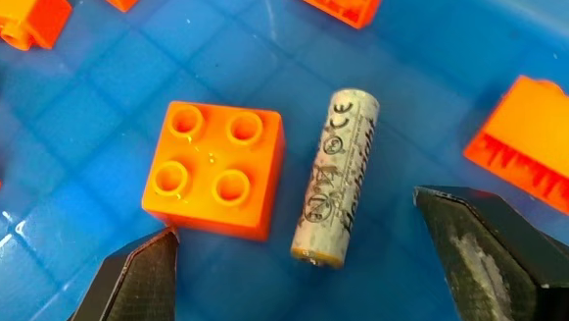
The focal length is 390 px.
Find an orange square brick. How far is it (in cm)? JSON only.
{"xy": [214, 168], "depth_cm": 10.1}
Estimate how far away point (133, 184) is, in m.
0.125
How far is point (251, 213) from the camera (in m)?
0.097
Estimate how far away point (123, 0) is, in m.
0.137
